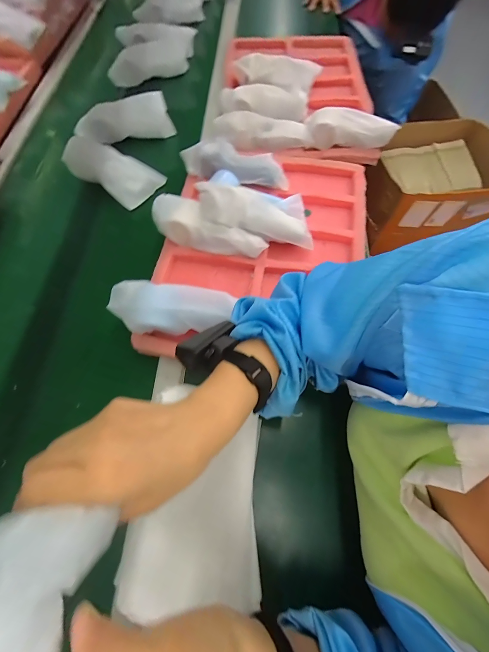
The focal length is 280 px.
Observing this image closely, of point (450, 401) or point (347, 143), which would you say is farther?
point (347, 143)

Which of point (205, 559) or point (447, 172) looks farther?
point (447, 172)

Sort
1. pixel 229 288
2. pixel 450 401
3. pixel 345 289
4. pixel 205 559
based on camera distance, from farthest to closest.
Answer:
1. pixel 229 288
2. pixel 205 559
3. pixel 345 289
4. pixel 450 401

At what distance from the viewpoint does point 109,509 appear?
0.559ft

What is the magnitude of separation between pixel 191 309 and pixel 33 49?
82.8 cm

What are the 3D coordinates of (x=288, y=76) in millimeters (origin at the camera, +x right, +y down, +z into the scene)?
(98, -554, 620)

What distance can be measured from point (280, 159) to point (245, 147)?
0.088 m

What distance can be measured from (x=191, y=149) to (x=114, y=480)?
20.79 inches

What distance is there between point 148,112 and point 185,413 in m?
0.643

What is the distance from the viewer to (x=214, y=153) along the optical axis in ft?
1.614

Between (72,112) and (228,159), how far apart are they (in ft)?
2.351

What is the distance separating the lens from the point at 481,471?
0.167m

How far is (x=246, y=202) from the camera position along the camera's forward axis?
431 millimetres

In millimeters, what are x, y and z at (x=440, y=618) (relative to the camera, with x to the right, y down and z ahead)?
(127, 190, 181)

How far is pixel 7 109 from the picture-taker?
24.80 inches

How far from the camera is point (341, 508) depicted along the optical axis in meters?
0.376

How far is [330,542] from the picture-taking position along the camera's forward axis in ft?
1.166

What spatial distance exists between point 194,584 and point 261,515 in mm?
121

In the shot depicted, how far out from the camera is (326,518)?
1.226ft

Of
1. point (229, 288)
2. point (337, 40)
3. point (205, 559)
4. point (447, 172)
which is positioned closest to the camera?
point (205, 559)

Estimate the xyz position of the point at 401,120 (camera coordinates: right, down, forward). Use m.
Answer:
(0.594, -0.779, 1.058)

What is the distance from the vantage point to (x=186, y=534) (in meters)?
0.313

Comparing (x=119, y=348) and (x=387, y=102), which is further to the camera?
(x=387, y=102)
